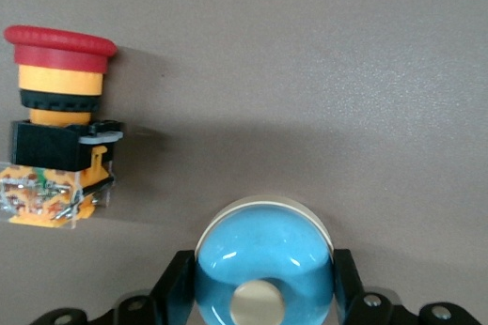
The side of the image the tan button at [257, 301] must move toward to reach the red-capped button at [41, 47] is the left.
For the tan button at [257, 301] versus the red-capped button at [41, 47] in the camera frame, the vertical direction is down.
